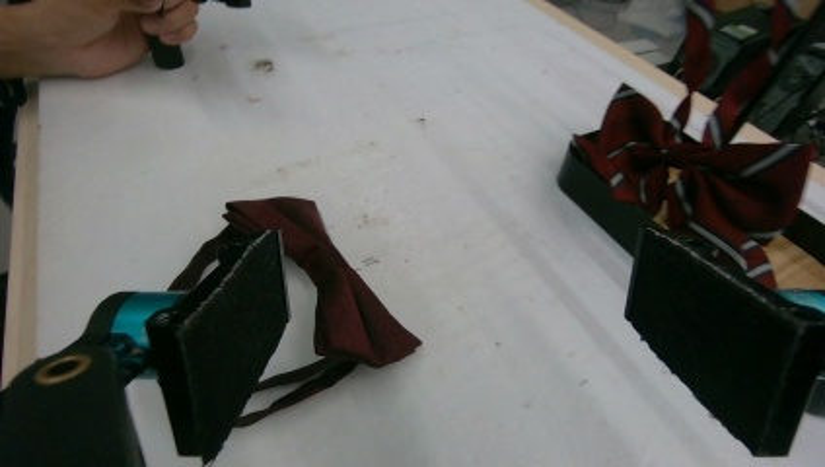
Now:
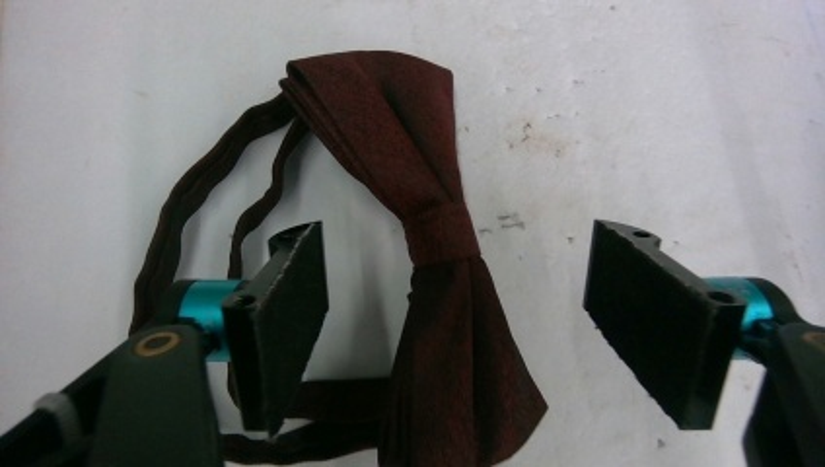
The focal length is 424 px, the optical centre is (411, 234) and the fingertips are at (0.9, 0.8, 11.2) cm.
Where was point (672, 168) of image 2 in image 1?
[449, 213]
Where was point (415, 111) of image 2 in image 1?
[297, 215]
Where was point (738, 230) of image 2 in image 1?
[495, 229]
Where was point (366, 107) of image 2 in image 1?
[270, 215]
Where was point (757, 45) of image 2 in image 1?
[470, 153]
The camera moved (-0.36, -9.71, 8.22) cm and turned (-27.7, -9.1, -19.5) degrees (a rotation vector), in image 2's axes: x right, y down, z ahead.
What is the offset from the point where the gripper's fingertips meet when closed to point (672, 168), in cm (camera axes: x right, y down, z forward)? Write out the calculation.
Same point in image 1: (449, 213)
Lens distortion: small
Corrected for the turn = (449, 213) rotated by (27.7, 9.1, 19.5) degrees = (575, 15)
Disparity in y = 15 - 168 = -153 px
Pixels from centre = 15 - 234 = -219 px
Depth = (focal length · move down - pixels from centre · move ahead) / disparity = (424 · (-9.71) - (-219) · 8.22) / (-153) = (-4117.04 - (-1800.18)) / (-153) = -2316.86 / (-153) = 15.1 cm
Right of the camera = (x - centre x) · depth / focal length = (672 - 411) · 15.1 / 424 = 9.3 cm
Down from the camera = (y - centre y) · depth / focal length = (168 - 234) · 15.1 / 424 = -2.4 cm
Offset = (right, down, depth) - fingertips = (9.3, -2.4, 15.1) - (0.9, 0.8, 11.2) = (8.4, -3.2, 3.9) cm
Between the fingers? no
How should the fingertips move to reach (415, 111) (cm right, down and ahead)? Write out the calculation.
Same point in image 1: (297, 215)
Lens distortion: small
Corrected for the turn = (297, 215) rotated by (27.7, 9.1, 19.5) degrees = (407, -39)
Disparity in y = -39 - 111 = -150 px
Pixels from centre = -39 - 234 = -273 px
Depth = (focal length · move down - pixels from centre · move ahead) / disparity = (424 · (-9.71) - (-273) · 8.22) / (-150) = (-4117.04 - (-2244.06)) / (-150) = -1872.98 / (-150) = 12.5 cm
Right of the camera = (x - centre x) · depth / focal length = (415 - 411) · 12.5 / 424 = 0.1 cm
Down from the camera = (y - centre y) · depth / focal length = (111 - 234) · 12.5 / 424 = -3.6 cm
Offset = (right, down, depth) - fingertips = (0.1, -3.6, 12.5) - (0.9, 0.8, 11.2) = (-0.8, -4.4, 1.3) cm
Between the fingers? no
